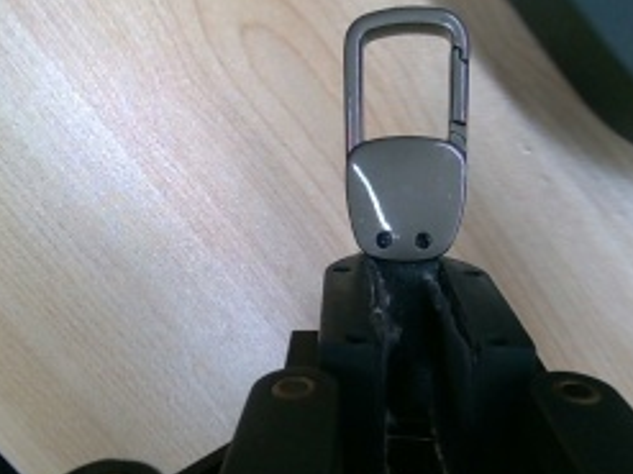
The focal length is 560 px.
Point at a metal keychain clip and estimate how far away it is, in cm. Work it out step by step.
Position in the image: (403, 170)
Edges: (347, 134), (465, 134)
Size in the image = 465 - 347 = 118 px
Actual size: about 1.7 cm
Distance = focal length * actual size / size in the image = 560 * 1.7 / 118 = 8.1 cm
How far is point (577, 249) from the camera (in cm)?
15.4
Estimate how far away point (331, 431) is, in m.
0.063
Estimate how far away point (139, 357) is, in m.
0.161
